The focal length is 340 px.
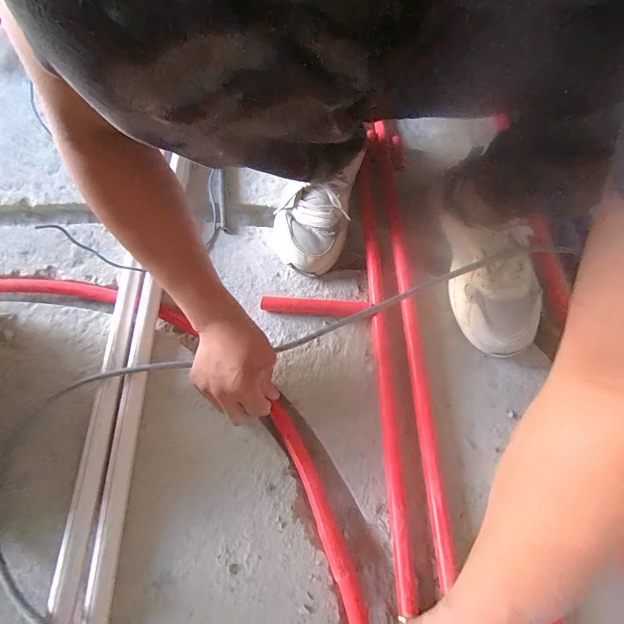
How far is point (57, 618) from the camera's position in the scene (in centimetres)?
34.0

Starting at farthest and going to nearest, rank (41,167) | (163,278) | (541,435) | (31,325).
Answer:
(41,167) > (31,325) > (163,278) > (541,435)

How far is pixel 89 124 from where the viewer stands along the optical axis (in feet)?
0.999

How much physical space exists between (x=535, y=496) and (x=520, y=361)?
0.287 m

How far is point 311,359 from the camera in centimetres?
47.3

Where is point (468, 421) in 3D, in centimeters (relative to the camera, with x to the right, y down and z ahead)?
(20.4, 14.2, 45.0)

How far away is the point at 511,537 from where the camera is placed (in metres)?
0.244

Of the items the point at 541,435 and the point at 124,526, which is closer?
the point at 541,435

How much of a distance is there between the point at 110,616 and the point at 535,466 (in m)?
0.438

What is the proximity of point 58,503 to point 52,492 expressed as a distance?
1.5cm

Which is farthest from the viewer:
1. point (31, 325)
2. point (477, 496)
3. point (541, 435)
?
point (31, 325)

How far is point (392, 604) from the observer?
38.3cm

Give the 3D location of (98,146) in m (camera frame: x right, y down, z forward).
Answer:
(-0.197, -0.153, 0.315)

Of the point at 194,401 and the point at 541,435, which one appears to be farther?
the point at 194,401

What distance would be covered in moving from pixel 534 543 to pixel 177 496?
36.7cm

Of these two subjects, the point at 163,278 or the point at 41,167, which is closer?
the point at 163,278

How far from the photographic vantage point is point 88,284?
527 millimetres

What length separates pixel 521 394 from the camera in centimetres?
45.8

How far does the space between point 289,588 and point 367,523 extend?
107 mm

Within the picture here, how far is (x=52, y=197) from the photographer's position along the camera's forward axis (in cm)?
59.7

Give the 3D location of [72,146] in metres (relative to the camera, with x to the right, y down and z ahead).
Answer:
(-0.211, -0.146, 0.300)

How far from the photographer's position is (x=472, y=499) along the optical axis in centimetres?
41.3

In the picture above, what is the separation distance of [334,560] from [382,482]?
0.097m
